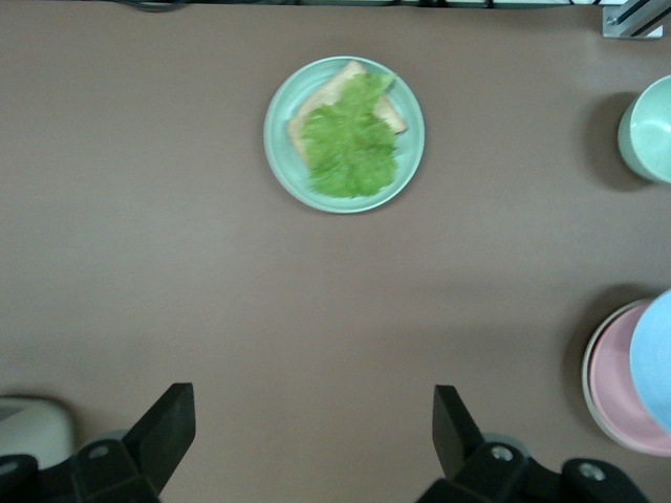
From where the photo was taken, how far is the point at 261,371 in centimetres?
52.5

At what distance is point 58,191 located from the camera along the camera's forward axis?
524 millimetres

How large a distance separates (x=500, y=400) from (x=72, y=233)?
0.602m

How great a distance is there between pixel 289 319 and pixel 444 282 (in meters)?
0.207

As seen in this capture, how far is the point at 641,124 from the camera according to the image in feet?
1.741

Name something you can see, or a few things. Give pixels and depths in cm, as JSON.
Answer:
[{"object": "beige plate", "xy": [587, 356], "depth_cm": 51.4}]

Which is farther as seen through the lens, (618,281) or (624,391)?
(618,281)

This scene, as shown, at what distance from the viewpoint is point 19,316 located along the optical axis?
52.0 centimetres

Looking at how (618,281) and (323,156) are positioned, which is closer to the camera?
(323,156)

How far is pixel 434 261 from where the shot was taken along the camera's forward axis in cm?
53.5

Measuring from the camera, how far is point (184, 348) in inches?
20.63

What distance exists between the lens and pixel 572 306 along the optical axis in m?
0.540

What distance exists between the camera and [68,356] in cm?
52.1

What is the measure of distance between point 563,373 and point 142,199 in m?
0.602

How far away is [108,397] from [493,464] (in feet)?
1.818

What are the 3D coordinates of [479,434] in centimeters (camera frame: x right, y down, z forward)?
(4.1, 5.2, 11.7)

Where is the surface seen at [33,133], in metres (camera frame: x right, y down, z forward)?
(-0.398, -0.159, 0.524)
